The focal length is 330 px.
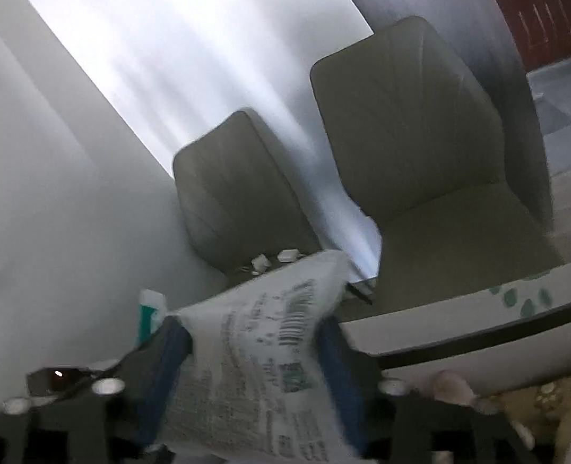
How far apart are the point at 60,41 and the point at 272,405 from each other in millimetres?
1375

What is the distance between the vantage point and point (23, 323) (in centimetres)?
58.4

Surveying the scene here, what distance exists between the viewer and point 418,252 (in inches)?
29.37

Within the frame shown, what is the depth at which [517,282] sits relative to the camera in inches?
9.24

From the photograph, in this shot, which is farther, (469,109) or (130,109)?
(130,109)

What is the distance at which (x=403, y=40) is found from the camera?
26.84 inches

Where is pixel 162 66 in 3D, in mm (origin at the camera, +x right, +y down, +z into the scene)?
(-385, -546, 907)

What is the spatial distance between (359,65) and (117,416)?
0.871m

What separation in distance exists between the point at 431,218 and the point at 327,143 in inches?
15.43

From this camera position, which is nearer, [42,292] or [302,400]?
[302,400]

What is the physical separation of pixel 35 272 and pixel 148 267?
0.381m

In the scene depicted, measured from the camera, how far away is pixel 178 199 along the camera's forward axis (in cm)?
117.1

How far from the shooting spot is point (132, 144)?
1.057m

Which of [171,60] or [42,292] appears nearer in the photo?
[42,292]

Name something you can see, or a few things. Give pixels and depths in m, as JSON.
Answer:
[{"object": "white box", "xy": [488, 342], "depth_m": 0.125}]

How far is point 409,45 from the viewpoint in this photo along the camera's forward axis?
679 millimetres

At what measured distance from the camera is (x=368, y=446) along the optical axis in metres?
0.062

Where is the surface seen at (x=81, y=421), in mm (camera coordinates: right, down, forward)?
(-46, 44, 55)
